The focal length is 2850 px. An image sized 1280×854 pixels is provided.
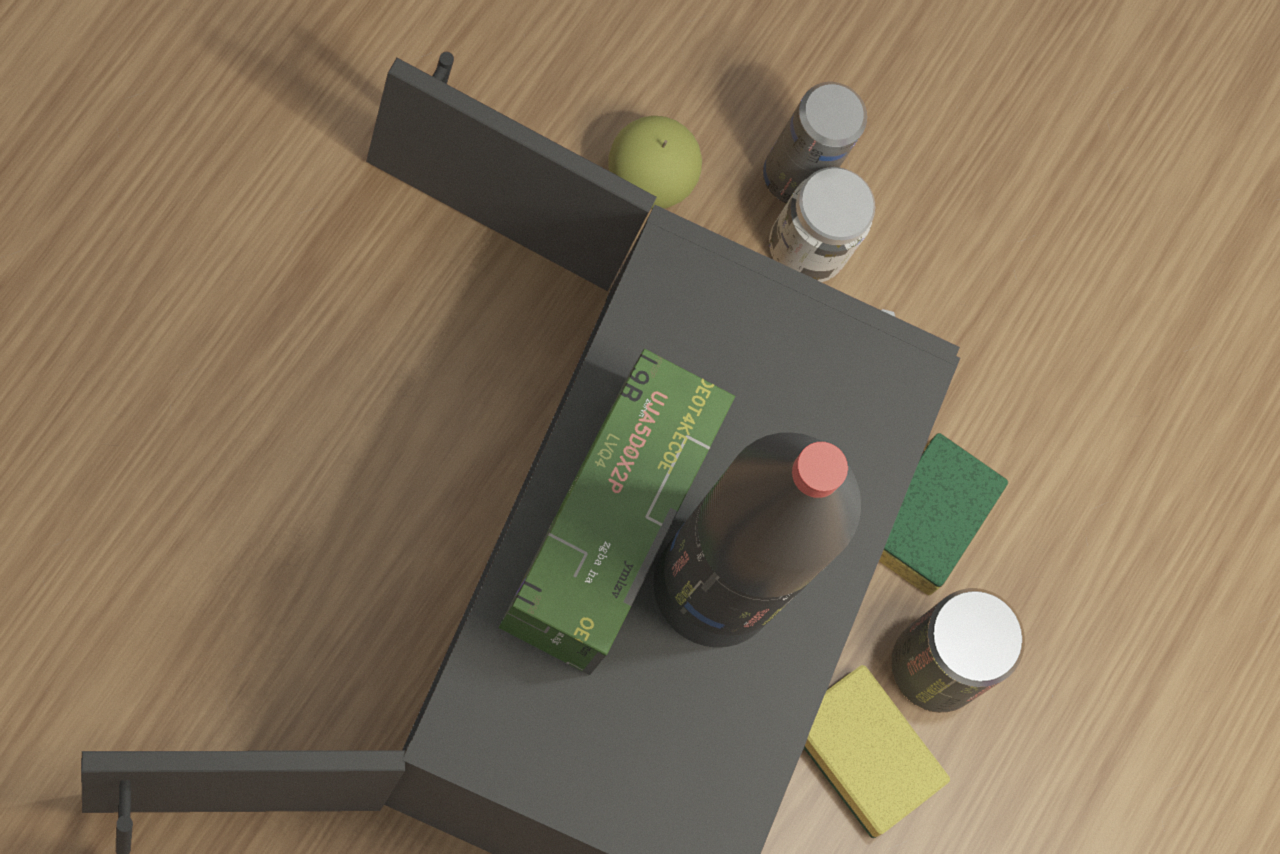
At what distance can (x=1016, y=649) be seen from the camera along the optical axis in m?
2.08

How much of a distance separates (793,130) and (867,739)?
0.47 metres

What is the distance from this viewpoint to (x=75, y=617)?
207.7 cm

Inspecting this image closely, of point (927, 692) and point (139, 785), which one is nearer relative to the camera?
point (139, 785)

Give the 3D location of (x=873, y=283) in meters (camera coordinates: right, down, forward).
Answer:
(0.186, -0.114, 2.266)

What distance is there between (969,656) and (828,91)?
1.445 ft

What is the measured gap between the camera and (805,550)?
68.54 inches

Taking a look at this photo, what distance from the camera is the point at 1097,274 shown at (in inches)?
90.72

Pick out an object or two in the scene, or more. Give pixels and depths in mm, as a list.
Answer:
- sponge [872,753]: 2130 mm
- bottle [757,539]: 1742 mm

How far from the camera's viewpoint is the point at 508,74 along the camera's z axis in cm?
226.0

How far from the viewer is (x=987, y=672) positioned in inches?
81.70

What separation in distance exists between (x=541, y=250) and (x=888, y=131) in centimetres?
31.2

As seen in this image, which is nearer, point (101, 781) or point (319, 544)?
point (101, 781)

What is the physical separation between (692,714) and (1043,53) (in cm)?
70.9

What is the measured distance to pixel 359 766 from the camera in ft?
6.25

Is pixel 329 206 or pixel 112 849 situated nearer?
pixel 112 849

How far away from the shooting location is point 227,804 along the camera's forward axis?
202.1cm

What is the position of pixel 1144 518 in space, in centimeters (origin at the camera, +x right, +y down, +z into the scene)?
(39.9, 7.2, 225.2)
